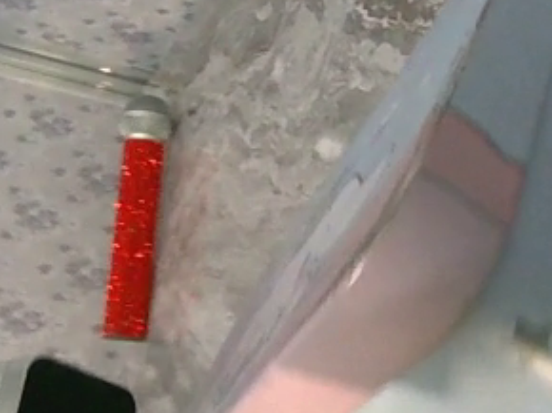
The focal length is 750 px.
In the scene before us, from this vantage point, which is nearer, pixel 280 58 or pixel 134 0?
pixel 280 58

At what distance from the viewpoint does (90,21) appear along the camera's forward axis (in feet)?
2.686

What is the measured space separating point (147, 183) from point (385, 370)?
60.0 cm

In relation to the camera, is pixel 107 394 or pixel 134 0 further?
pixel 134 0

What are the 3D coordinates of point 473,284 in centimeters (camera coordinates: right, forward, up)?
(2.4, 9.1, -1.0)

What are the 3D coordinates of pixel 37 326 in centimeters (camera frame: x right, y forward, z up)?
(-25.6, 78.6, -12.9)

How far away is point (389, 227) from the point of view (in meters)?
0.089

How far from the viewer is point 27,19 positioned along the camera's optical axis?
82.1cm

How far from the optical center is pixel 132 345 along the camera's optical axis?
0.712 m

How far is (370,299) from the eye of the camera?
9.5 centimetres

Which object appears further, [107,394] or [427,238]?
[107,394]

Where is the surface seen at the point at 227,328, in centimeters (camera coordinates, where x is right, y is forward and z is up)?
(-3.3, 50.0, -8.3)

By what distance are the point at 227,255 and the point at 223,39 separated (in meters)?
0.202

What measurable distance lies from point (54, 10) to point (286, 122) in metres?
0.438

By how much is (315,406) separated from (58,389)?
10.6cm

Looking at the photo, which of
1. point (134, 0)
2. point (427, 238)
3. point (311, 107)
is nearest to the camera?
point (427, 238)

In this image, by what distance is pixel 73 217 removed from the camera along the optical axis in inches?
33.11

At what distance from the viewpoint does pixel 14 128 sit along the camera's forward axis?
84.5 cm

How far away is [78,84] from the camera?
88.5 centimetres

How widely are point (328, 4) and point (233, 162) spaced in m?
0.146

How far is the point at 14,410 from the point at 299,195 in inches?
10.63

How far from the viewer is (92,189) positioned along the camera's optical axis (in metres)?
0.862

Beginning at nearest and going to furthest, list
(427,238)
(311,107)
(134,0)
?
(427,238), (311,107), (134,0)
